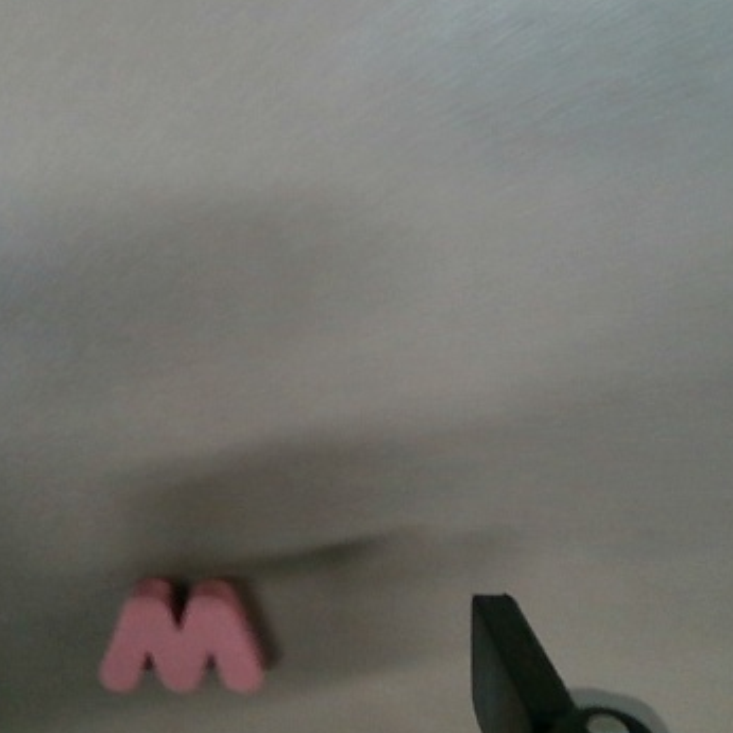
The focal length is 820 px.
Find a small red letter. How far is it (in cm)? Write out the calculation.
Location: (212, 630)
Opposite edges: (113, 635), (255, 635)
Size in pixels = 255 - 113 = 142 px
True size ~ 3.1 cm
Depth = focal length * true size / size in pixels = 820 * 3.1 / 142 = 17.9 cm
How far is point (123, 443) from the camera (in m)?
0.178
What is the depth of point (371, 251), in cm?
17.0
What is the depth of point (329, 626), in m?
0.186
